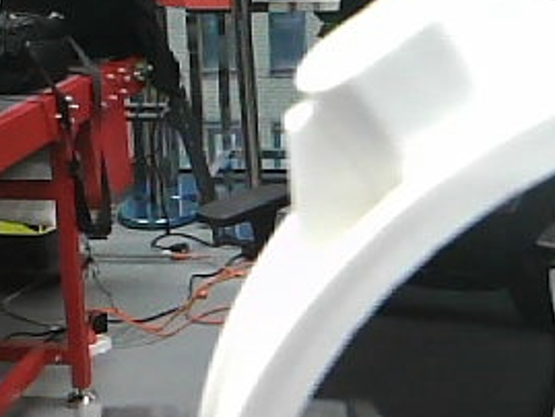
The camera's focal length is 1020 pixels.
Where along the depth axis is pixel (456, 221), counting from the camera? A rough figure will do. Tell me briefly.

About 0.08 m.

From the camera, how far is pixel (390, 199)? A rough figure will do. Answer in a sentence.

It's roughly 0.08 m from the lens.

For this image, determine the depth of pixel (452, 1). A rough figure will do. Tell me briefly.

About 0.09 m.

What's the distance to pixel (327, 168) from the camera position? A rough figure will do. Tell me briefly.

Looks like 0.09 m.

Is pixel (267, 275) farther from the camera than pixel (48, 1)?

no

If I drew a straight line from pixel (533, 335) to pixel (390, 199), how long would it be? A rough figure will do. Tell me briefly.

About 1.82 m apart.

